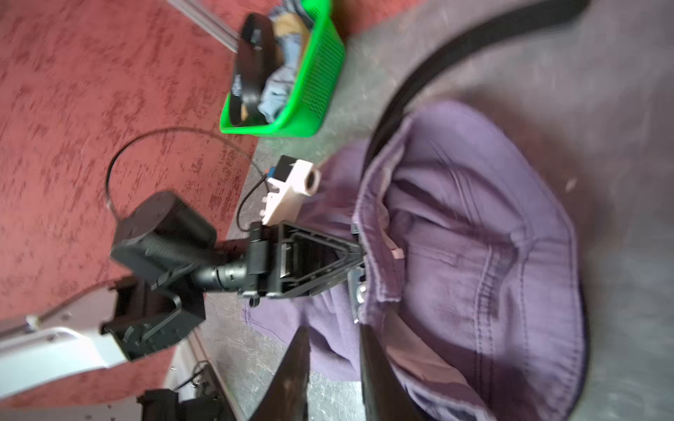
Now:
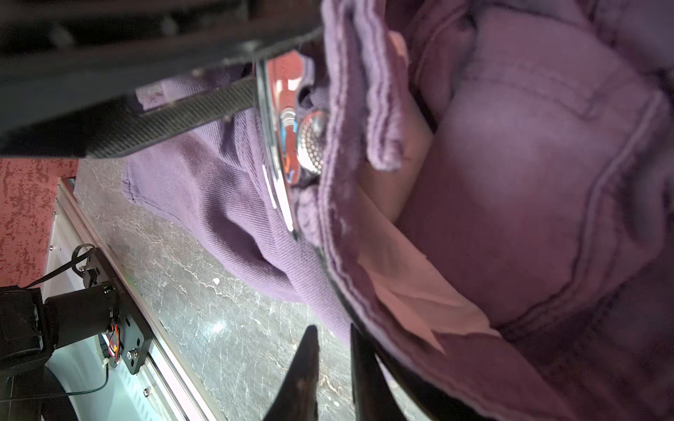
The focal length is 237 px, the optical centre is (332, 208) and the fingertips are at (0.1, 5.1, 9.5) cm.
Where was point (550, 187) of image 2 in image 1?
[452, 295]
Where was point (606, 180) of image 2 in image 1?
[479, 290]
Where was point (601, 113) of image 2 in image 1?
[462, 262]
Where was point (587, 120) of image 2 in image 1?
[456, 266]
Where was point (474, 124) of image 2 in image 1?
[414, 274]
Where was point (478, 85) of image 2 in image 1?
[412, 256]
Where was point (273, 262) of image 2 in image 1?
[337, 351]
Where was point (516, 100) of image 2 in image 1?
[425, 261]
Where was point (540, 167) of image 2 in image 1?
[443, 287]
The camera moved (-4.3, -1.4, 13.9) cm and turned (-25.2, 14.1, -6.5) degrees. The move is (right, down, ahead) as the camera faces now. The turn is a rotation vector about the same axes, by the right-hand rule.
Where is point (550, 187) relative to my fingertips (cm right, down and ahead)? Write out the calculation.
Same point in image 1: (452, 295)
Lens distortion: small
With the camera's turn undone = (452, 295) rotated by (25.2, -14.1, 6.5) degrees = (377, 192)
Disparity in x = 377 - 550 = -173 px
Pixels from centre = 377 - 332 = 45 px
Depth = (focal length · move right - pixels from centre · move ahead) / disparity = (237 · (-4.3) - 45 · 13.9) / (-173) = (-1019.1 - 625.5) / (-173) = -1644.6 / (-173) = 9.5 cm
Right of the camera = (x - centre x) · depth / focal length = (550 - 332) · 9.5 / 237 = 8.7 cm
Down from the camera = (y - centre y) · depth / focal length = (187 - 208) · 9.5 / 237 = -0.8 cm
Offset = (right, down, depth) - fingertips = (8.7, -0.8, 9.5) - (0.1, 5.1, 9.5) = (8.6, -5.9, 0.0) cm
Between the fingers? no
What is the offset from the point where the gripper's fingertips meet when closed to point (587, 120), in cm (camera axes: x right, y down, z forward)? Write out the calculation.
Same point in image 1: (456, 266)
Lens distortion: small
With the camera's turn undone = (456, 266) rotated by (25.2, -14.1, 6.5) degrees = (386, 169)
Disparity in x = 386 - 587 = -201 px
Pixels from centre = 386 - 332 = 54 px
Depth = (focal length · move right - pixels from centre · move ahead) / disparity = (237 · (-4.3) - 54 · 13.9) / (-201) = (-1019.1 - 750.6) / (-201) = -1769.7 / (-201) = 8.8 cm
Right of the camera ≈ 9.5 cm
Down from the camera ≈ -3.0 cm
Offset = (right, down, depth) - fingertips = (9.5, -3.0, 8.8) - (0.1, 5.1, 9.5) = (9.4, -8.1, -0.7) cm
Between the fingers? no
